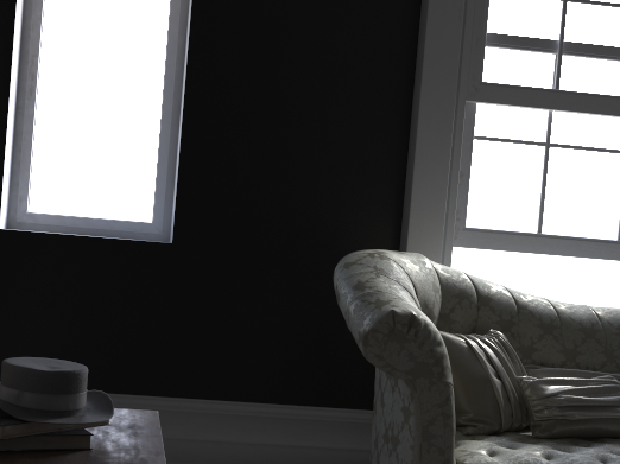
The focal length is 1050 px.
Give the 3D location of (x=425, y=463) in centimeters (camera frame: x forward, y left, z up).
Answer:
(361, -40, -80)

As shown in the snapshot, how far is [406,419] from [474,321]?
1.02m

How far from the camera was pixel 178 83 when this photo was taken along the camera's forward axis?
5417 millimetres

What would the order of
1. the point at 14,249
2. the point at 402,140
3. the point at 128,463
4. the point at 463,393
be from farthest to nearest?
the point at 402,140 > the point at 14,249 > the point at 463,393 > the point at 128,463

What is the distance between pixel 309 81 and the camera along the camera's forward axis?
5.22 metres

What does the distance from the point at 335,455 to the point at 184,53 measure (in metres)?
2.18

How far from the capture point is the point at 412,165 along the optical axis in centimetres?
520

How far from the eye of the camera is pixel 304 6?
5220 mm

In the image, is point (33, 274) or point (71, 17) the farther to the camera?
point (71, 17)

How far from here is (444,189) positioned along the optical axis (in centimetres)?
520

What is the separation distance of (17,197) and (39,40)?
2.62ft

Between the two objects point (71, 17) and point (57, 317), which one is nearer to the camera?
point (57, 317)

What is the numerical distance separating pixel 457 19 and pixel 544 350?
1.67 m

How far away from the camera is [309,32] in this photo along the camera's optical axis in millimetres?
5225

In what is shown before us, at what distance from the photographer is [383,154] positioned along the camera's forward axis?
208 inches

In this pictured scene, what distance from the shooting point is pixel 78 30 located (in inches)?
211

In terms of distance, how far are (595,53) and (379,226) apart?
1.38m

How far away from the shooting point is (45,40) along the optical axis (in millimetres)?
5338

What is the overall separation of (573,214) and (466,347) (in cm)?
147

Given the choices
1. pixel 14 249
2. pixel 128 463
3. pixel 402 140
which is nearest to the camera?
pixel 128 463

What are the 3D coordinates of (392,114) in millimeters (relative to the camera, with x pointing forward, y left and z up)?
(5296, -408, 583)

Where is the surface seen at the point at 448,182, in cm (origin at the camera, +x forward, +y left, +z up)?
(525, -68, 24)

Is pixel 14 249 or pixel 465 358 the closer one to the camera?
pixel 465 358
